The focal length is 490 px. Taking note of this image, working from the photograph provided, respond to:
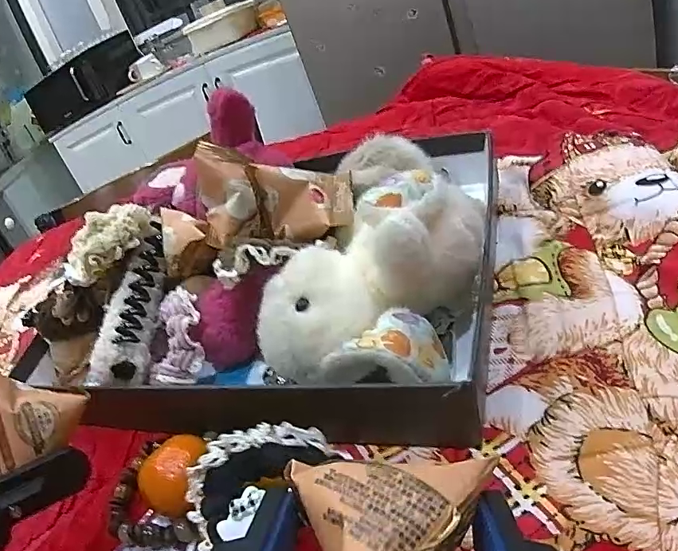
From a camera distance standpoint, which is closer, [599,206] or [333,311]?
[333,311]

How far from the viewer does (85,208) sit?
28.88 inches

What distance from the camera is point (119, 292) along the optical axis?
26.5cm

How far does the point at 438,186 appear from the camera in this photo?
0.19 meters

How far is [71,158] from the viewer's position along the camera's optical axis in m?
1.95

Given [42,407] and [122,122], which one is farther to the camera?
[122,122]

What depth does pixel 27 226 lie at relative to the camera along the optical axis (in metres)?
1.95

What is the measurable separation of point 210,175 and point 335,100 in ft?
3.54

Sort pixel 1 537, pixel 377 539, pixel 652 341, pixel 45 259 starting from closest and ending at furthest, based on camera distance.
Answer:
pixel 377 539, pixel 1 537, pixel 652 341, pixel 45 259

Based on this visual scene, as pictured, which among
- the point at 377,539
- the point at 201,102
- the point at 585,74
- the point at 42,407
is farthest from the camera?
the point at 201,102

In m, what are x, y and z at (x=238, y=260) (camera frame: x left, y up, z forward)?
(0.042, 0.007, 0.202)

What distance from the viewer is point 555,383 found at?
181mm

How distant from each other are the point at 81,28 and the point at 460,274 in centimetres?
248.0

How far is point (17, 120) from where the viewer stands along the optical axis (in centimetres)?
190.4

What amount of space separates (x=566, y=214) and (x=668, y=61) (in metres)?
1.12

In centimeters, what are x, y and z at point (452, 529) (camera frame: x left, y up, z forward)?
(-2.5, -5.5, 9.5)

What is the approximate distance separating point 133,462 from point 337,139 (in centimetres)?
36.1

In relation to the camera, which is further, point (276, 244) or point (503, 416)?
point (276, 244)

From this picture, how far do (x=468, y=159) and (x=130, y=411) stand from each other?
10.07 inches

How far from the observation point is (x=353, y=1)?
42.03 inches

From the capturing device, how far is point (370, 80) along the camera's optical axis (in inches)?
47.11

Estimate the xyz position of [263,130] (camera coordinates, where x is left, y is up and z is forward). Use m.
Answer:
(0.285, 0.548, 1.770)

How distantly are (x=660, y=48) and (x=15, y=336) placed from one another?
1.45 metres
